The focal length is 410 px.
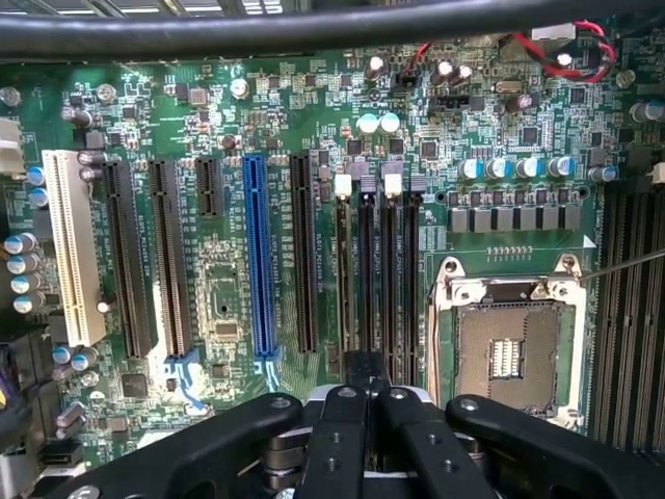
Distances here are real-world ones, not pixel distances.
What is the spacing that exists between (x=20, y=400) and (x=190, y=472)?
116mm

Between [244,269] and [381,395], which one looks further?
[244,269]

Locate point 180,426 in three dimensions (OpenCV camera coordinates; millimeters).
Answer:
(-77, 87, 205)

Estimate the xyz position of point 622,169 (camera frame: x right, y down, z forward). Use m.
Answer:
(0.133, -0.039, 0.185)

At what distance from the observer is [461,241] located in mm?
191

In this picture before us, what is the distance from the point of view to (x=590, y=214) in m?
0.190

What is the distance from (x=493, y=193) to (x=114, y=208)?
0.556 ft

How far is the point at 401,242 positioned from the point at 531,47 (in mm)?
98

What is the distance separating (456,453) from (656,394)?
0.187 m

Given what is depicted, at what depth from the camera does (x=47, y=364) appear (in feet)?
0.622

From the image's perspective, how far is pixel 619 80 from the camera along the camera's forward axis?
0.594 feet

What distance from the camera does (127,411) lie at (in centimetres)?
20.3

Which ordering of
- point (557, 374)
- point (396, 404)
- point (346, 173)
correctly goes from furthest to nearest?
point (557, 374) → point (346, 173) → point (396, 404)

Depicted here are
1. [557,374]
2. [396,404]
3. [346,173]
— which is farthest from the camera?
[557,374]

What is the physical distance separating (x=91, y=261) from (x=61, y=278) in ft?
0.046

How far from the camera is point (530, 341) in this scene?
198mm

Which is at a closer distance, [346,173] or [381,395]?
[381,395]

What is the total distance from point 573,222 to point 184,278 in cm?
18.0

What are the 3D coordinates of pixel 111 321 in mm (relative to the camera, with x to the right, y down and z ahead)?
(-106, 32, 195)

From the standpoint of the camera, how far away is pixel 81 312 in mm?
179

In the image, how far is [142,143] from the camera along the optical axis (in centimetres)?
18.2

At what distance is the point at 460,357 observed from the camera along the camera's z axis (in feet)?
0.650

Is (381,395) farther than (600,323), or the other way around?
(600,323)
